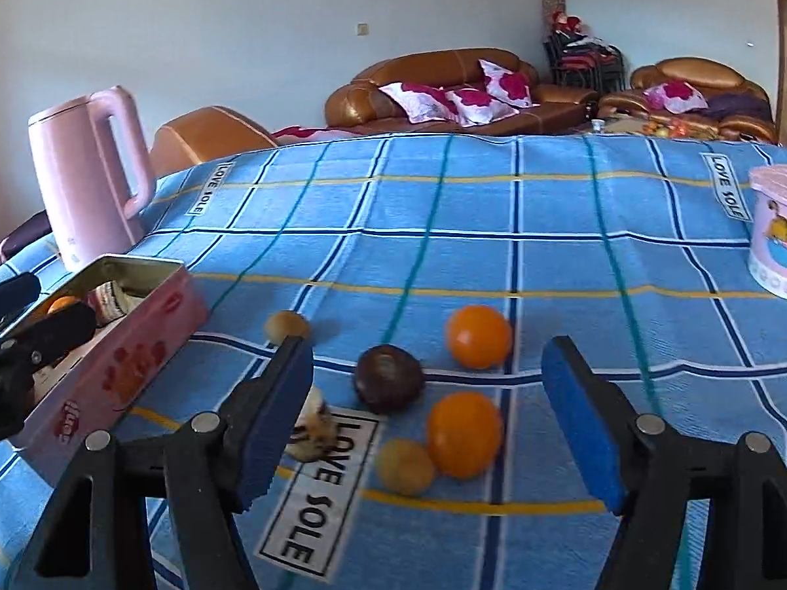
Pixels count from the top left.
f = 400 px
[request] What's the grasp width for the dark round fruit @ x=389, y=377? Tell me briefly.
[reply] The dark round fruit @ x=389, y=377 is roughly 4 cm across.
[request] The dark round fruit @ x=389, y=377 — depth? Tell me briefly.
[reply] The range from the camera to the dark round fruit @ x=389, y=377 is 19 cm.
[request] Need depth of the small tan round fruit @ x=404, y=462 from the camera. Tell me briefly.
[reply] From the viewpoint of this photo, the small tan round fruit @ x=404, y=462 is 15 cm away.
